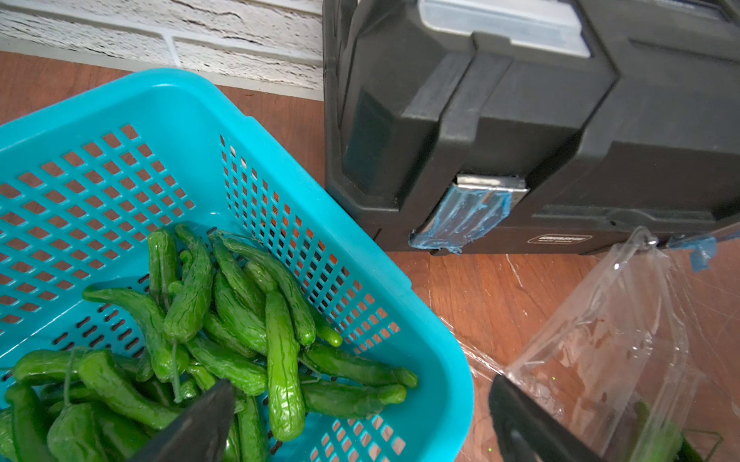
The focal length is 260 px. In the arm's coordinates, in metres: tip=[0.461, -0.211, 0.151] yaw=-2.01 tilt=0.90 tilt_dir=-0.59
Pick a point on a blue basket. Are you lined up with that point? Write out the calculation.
Blue basket: pixel (120, 100)
Where the gripper would land if lowered vertically: (339, 372)
Gap right in the picture ≈ -0.145 m
Gap up in the picture ≈ 0.142 m
Picture right, in the arm's axes = (cos(yaw), sin(yaw)) = (cos(-2.01), sin(-2.01)) = (-0.425, -0.905)
Picture up, in the arm's axes = (-sin(yaw), cos(yaw)) = (0.905, -0.425)
Move = gap right × picture right + gap up × picture up = -0.145 × (-0.425, -0.905) + 0.142 × (0.905, -0.425) = (0.190, 0.071) m
Goal = tip + move = (0.461, -0.211) + (0.190, 0.071) = (0.651, -0.140) m
Length of the move = √(0.190² + 0.071²) = 0.203 m
Lined up (within 0.02 m)? 0.203 ≥ 0.02, so no
